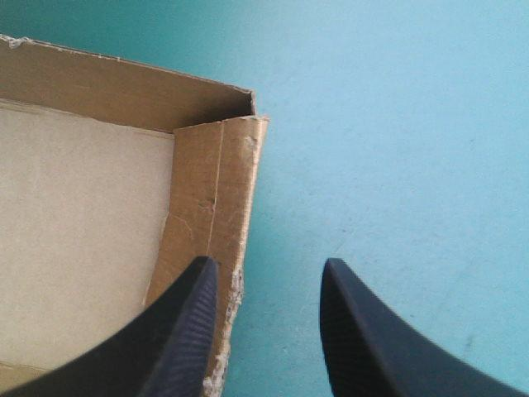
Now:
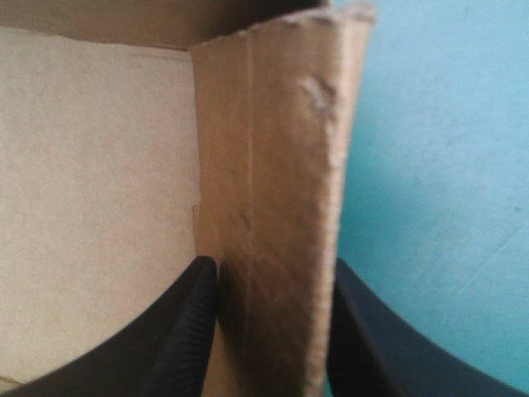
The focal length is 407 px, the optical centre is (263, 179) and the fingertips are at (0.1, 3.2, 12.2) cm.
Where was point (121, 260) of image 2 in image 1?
[108, 263]
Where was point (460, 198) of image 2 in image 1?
[316, 224]
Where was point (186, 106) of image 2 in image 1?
[166, 164]
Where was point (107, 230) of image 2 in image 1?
[101, 241]
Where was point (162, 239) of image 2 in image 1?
[139, 247]
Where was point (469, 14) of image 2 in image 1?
[320, 129]
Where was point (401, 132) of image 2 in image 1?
[285, 187]
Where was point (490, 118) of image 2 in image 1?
[331, 181]
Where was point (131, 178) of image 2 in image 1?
[124, 207]
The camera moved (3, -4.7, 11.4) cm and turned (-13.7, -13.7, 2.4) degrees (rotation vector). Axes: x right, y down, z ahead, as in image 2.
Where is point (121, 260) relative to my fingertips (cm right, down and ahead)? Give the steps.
Same point in image 1: (108, 263)
Lens distortion: small
With the camera's turn undone = (108, 263) rotated by (13.7, 13.7, -2.4) degrees = (216, 166)
Parallax in x = 216 - 121 = 95 px
Pixels from centre = 216 - 263 = -47 px
Depth = (focal length * move right - pixels from centre * move ahead) / parallax = (407 * 3 - (-47) * 11.4) / 95 = (1221 - (-535.8)) / 95 = 1756.8 / 95 = 18.5 cm
Right of the camera = (x - centre x) * depth / focal length = (121 - 263) * 18.5 / 407 = -6.5 cm
Down from the camera = (y - centre y) * depth / focal length = (260 - 179) * 18.5 / 407 = 3.7 cm
From the fingertips = (right, down, depth) - fingertips = (-6.5, 3.7, 18.5) - (0.1, 3.2, 12.2) = (-6.6, 0.5, 6.3) cm
Between the fingers? no
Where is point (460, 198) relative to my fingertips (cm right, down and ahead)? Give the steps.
Same point in image 1: (316, 224)
Lens distortion: small
With the camera's turn undone = (316, 224) rotated by (13.7, 13.7, -2.4) degrees = (421, 121)
Parallax in y = 121 - 198 = -77 px
Pixels from centre = 121 - 179 = -58 px
Depth = (focal length * move down - pixels from centre * move ahead) / parallax = (407 * (-4.7) - (-58) * 11.4) / (-77) = (-1912.9 - (-661.2)) / (-77) = -1251.7 / (-77) = 16.3 cm
Right of the camera = (x - centre x) * depth / focal length = (460 - 263) * 16.3 / 407 = 7.9 cm
Down from the camera = (y - centre y) * depth / focal length = (198 - 179) * 16.3 / 407 = 0.8 cm
From the fingertips = (right, down, depth) - fingertips = (7.9, 0.8, 16.3) - (0.1, 3.2, 12.2) = (7.8, -2.4, 4.1) cm
Between the fingers? no
